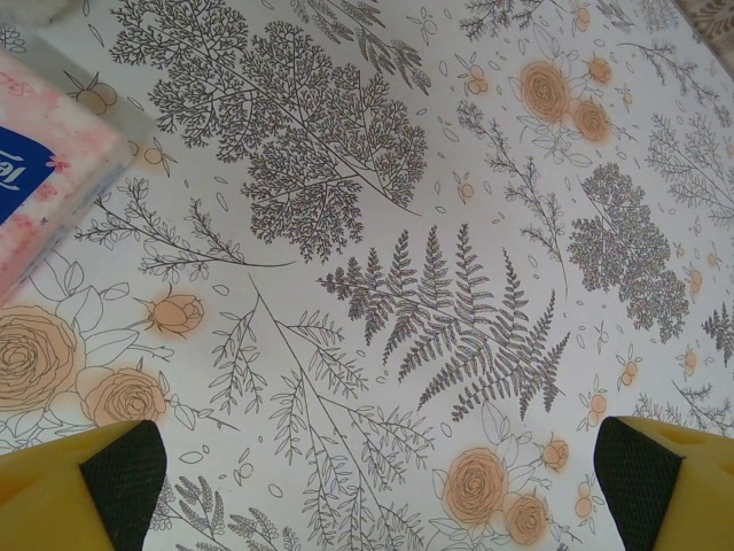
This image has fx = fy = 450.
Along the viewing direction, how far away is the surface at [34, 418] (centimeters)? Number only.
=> 16.5
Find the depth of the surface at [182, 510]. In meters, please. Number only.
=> 0.182
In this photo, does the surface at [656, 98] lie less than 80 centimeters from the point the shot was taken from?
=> yes
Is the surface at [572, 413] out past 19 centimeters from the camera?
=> yes
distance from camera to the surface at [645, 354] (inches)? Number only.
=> 11.7
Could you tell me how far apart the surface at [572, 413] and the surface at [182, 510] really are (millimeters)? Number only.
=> 217
